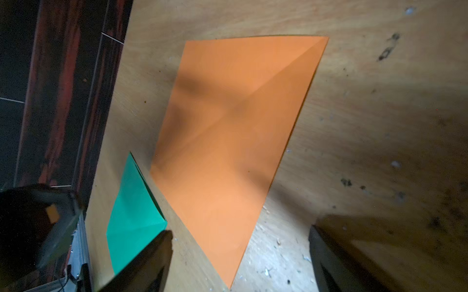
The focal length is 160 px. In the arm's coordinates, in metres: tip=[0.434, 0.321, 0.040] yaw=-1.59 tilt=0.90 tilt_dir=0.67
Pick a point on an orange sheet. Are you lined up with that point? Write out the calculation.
Orange sheet: pixel (242, 81)
Spot straight below the gripper: (264, 226)
Offset right in the picture ≈ -0.017 m
Offset up in the picture ≈ 0.111 m
Picture right, in the arm's axes = (cos(yaw), sin(yaw)) = (cos(-1.59), sin(-1.59)) = (-0.019, -1.000)
Picture up, in the arm's axes = (-sin(yaw), cos(yaw)) = (1.000, -0.019)
Move = offset right × picture right + offset up × picture up = -0.017 × (-0.019, -1.000) + 0.111 × (1.000, -0.019) = (0.111, 0.015) m
Target = tip + move = (0.434, 0.321) + (0.111, 0.015) = (0.545, 0.336) m
Distance to move = √(0.111² + 0.015²) = 0.112 m
Lined up (within 0.02 m)? 0.112 ≥ 0.02, so no
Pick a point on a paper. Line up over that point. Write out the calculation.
Paper: pixel (137, 221)
Spot straight below the gripper: (264, 226)
Offset right in the picture ≈ -0.236 m
Offset up in the picture ≈ -0.034 m, ignoring height (the point only appears above the landing spot because of the viewpoint)
Picture right, in the arm's axes = (cos(yaw), sin(yaw)) = (cos(-1.59), sin(-1.59)) = (-0.019, -1.000)
Picture up, in the arm's axes = (-sin(yaw), cos(yaw)) = (1.000, -0.019)
Move = offset right × picture right + offset up × picture up = -0.236 × (-0.019, -1.000) + (-0.034) × (1.000, -0.019) = (-0.030, 0.237) m
Target = tip + move = (0.434, 0.321) + (-0.030, 0.237) = (0.404, 0.558) m
Distance to move = √((-0.030)² + 0.237²) = 0.239 m
Lined up already (within 0.02 m)? 0.239 ≥ 0.02, so no
